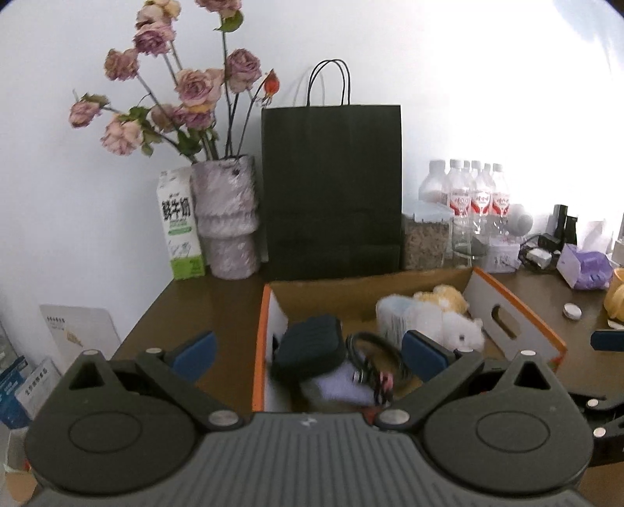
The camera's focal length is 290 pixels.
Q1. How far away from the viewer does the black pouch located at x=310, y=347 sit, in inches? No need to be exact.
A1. 10

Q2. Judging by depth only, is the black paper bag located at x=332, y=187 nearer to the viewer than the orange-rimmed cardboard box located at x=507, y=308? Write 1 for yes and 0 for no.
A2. 0

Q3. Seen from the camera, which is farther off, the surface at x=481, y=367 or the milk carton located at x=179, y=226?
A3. milk carton located at x=179, y=226

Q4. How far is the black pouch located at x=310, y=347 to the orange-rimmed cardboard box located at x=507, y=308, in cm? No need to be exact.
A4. 28

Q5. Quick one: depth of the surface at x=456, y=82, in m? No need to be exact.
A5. 0.51

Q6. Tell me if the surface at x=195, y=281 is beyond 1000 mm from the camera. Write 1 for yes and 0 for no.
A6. 0

